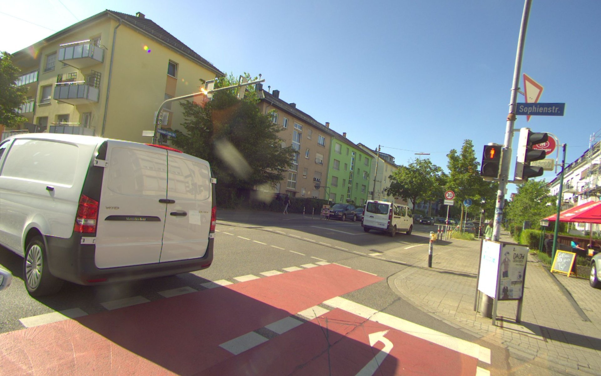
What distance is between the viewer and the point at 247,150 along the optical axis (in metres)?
24.2

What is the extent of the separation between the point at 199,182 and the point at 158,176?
574 millimetres

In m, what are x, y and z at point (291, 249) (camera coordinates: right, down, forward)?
(-0.31, 1.53, 9.29)

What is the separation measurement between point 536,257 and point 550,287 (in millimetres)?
8242

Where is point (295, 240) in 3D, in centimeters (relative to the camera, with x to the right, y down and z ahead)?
(-22, 156, 1134)

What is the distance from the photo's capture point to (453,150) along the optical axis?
26.6m

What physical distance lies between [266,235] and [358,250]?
3.52 meters

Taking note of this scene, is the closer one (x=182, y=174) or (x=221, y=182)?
(x=182, y=174)

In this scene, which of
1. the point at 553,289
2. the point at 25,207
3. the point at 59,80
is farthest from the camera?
the point at 59,80

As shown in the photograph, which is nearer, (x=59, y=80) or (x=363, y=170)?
(x=59, y=80)

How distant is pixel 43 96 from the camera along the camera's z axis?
28.2 meters

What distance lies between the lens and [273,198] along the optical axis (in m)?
28.6

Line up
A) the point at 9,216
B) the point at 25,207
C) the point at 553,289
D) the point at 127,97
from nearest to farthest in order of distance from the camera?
the point at 25,207, the point at 9,216, the point at 553,289, the point at 127,97

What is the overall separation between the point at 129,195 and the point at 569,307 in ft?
28.0

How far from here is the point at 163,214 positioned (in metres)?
3.54

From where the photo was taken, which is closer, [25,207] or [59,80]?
[25,207]

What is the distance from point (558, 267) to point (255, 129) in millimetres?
19192

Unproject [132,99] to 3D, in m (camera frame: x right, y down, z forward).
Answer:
(-12.80, -7.06, 23.36)

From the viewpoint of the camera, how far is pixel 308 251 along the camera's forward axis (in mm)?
9386

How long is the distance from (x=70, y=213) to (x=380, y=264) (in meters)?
7.92

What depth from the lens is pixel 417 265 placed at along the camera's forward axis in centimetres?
1013

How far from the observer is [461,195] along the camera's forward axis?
24.5m

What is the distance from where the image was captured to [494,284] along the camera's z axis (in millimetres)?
5002
